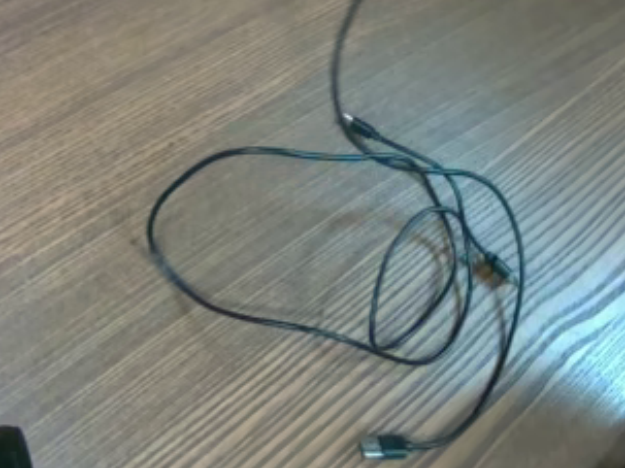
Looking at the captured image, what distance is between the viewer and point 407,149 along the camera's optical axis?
45.6cm

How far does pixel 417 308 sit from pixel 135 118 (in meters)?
0.212

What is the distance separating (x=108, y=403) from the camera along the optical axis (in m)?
0.372

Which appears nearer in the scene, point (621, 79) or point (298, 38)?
point (298, 38)

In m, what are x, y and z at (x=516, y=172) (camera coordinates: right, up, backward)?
(0.150, 0.045, -0.478)

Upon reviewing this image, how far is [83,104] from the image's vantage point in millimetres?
402

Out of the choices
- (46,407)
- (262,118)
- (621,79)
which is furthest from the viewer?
(621,79)

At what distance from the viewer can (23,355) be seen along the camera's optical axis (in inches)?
14.38

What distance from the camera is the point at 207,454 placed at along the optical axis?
1.245ft

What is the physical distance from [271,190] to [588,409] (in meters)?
0.267

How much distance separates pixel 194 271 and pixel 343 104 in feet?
0.492

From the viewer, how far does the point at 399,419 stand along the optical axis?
41.4 cm

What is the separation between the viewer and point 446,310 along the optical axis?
17.30 inches

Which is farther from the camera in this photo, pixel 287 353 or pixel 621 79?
pixel 621 79

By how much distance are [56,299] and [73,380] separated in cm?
4.5

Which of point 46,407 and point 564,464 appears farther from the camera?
point 564,464

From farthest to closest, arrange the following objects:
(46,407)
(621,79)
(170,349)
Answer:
(621,79), (170,349), (46,407)

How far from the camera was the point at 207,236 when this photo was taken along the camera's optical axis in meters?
0.406

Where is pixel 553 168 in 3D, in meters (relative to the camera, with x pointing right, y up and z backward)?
(0.181, 0.049, -0.488)

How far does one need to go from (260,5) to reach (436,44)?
129mm

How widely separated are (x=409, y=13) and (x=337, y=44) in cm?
6.5

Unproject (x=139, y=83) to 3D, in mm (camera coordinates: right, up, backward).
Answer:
(-104, 92, -414)

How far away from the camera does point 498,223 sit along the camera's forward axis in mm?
464
